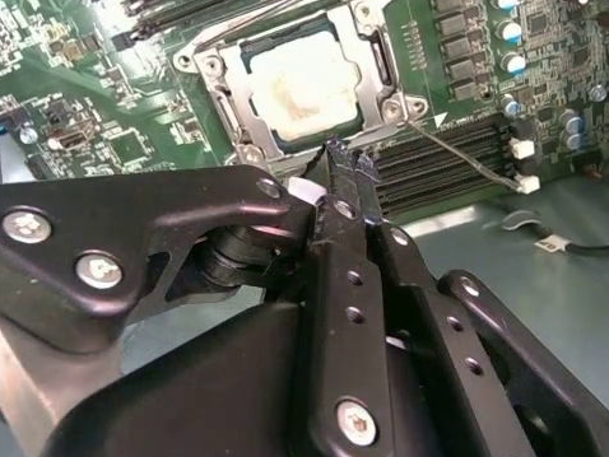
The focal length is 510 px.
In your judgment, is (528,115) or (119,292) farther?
(528,115)

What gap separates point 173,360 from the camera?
0.068 m

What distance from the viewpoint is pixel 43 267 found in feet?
0.215

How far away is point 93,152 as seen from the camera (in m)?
0.247

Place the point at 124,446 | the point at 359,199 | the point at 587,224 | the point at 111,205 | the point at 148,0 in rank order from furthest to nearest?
the point at 587,224 → the point at 148,0 → the point at 359,199 → the point at 111,205 → the point at 124,446

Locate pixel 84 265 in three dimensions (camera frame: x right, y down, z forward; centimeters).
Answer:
(-3.0, 0.5, 6.9)

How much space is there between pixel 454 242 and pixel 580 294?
0.066 m

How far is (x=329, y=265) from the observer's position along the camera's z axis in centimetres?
9.3

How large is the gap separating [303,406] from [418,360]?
32mm

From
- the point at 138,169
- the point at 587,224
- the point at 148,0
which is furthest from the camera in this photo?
the point at 138,169

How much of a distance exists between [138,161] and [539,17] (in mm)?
196

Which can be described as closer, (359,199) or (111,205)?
(111,205)

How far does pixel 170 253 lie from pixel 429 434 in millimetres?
53

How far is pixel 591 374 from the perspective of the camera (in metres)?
0.175

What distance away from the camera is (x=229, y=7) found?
0.680 ft

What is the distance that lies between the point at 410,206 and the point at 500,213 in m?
0.045

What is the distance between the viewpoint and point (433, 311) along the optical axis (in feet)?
0.310

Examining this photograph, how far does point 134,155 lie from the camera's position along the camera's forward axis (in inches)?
9.78

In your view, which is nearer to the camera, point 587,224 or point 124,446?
point 124,446

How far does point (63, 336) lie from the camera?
0.067 meters

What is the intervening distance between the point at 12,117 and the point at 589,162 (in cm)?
28.4

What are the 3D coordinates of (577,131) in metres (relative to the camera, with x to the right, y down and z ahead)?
(0.129, -0.046, 0.234)

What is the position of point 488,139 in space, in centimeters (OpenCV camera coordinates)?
(8.9, -4.3, 24.2)
